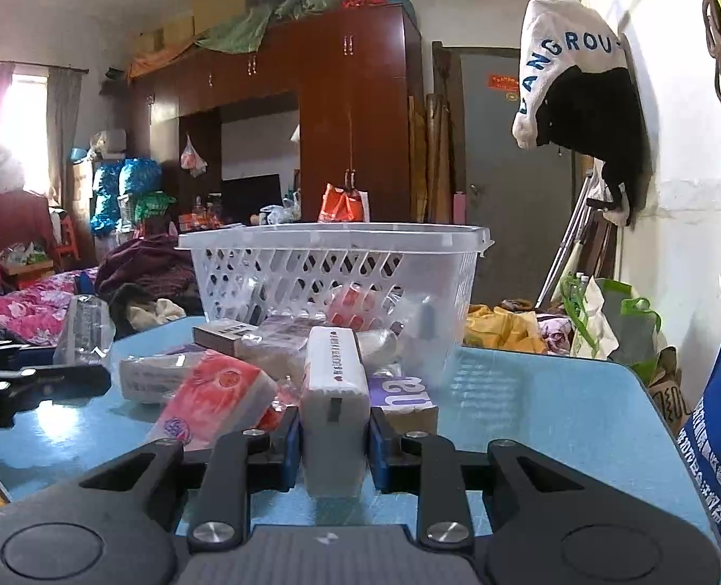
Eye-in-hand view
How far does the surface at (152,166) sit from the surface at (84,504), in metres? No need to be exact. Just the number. 3.59
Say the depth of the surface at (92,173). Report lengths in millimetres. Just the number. 2930
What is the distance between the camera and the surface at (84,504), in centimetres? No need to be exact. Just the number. 5
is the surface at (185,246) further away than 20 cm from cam yes
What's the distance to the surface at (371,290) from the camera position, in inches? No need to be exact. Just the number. 12
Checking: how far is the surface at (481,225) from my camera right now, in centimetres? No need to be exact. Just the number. 266
